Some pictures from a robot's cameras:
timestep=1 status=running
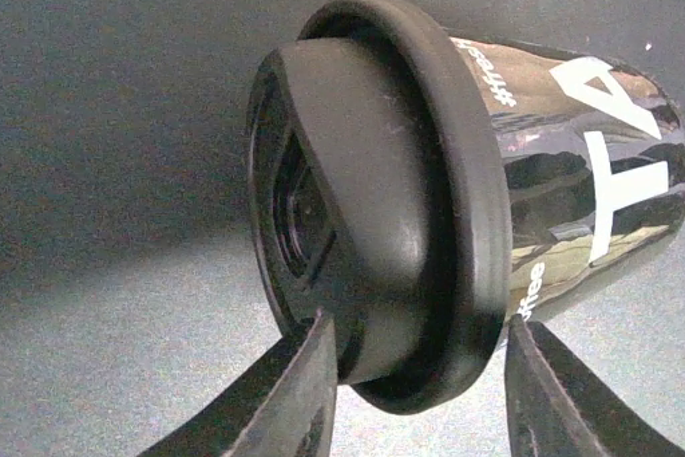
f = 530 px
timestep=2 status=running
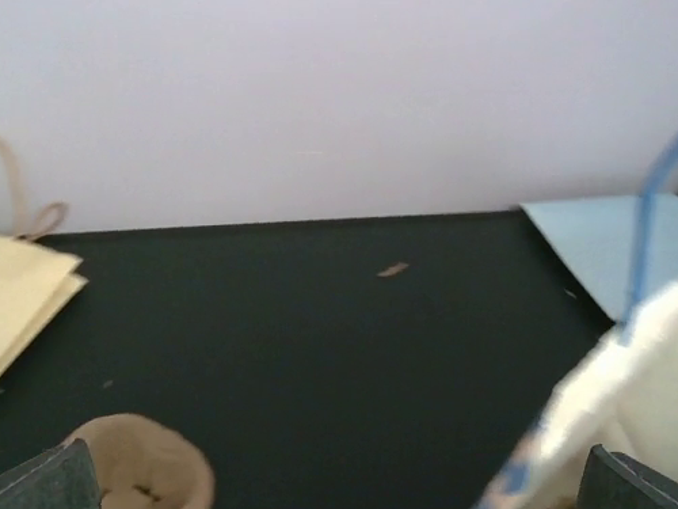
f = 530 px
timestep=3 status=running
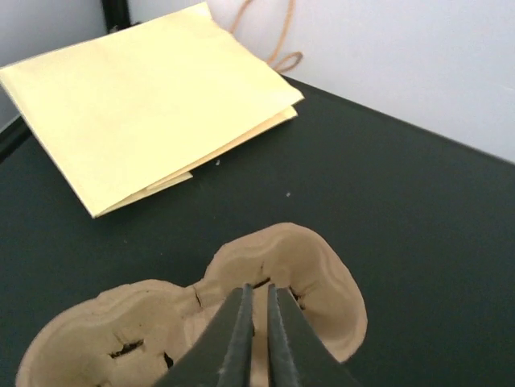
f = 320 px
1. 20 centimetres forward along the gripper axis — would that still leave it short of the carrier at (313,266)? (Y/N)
N.
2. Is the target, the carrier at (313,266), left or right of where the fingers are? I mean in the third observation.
right
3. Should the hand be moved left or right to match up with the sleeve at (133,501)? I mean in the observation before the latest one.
left
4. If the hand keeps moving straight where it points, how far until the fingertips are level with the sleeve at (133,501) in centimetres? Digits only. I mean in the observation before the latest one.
19.5
